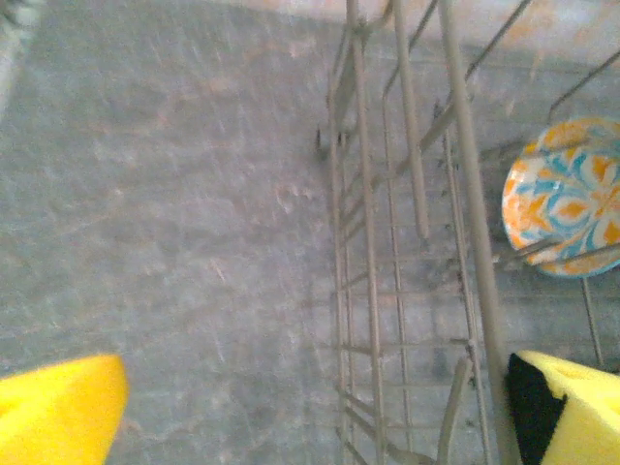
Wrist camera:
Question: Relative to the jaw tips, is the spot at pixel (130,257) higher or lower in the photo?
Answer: In the photo, the spot at pixel (130,257) appears higher than the jaw tips.

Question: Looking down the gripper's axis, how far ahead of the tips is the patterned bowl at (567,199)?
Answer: 9.5 inches forward.

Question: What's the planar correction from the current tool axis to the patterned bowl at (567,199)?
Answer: Aligning the claw with the patterned bowl at (567,199) in the end effector's frame takes 8.8 inches to the right and 1.7 inches down.

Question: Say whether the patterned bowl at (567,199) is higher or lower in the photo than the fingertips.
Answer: In the photo, the patterned bowl at (567,199) appears higher than the fingertips.

